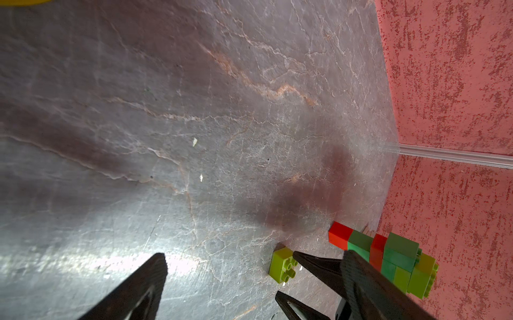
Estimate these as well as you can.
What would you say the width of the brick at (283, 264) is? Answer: 3.3 cm, roughly.
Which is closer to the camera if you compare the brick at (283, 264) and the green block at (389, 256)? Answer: The brick, I think.
